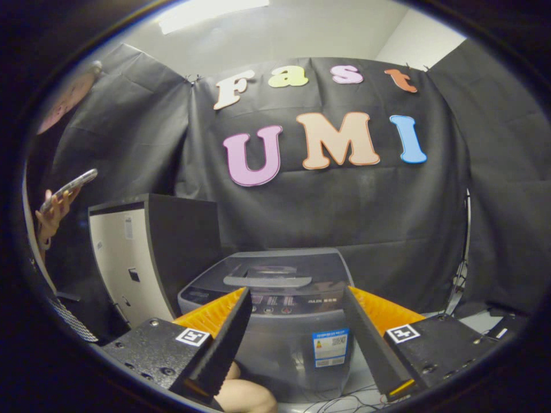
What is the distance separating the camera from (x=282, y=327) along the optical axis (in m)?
0.257

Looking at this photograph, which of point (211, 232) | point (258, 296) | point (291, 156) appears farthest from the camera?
point (291, 156)

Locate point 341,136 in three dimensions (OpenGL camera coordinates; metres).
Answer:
(0.248, 0.316, -0.655)

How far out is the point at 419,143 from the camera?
598mm

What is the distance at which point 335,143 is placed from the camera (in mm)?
660

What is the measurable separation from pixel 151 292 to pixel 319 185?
66.1 cm

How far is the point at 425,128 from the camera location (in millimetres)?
589

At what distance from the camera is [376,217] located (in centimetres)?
63.2

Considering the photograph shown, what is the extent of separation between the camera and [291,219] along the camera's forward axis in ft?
2.286

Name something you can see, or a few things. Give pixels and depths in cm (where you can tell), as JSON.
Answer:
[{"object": "washing machine", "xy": [282, 321], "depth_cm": 25.8}, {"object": "floor", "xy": [474, 321]}, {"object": "dark cabinet", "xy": [152, 258], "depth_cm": 31.8}]

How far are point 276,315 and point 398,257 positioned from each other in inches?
23.30

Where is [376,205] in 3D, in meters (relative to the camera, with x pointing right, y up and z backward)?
(0.377, 0.007, -0.633)

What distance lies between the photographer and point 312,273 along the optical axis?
15.74 inches

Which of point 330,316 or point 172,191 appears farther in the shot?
point 172,191

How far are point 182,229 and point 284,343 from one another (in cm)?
37.1

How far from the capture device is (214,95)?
83.0 cm

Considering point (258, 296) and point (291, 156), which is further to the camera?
point (291, 156)

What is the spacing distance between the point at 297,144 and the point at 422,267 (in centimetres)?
79.4
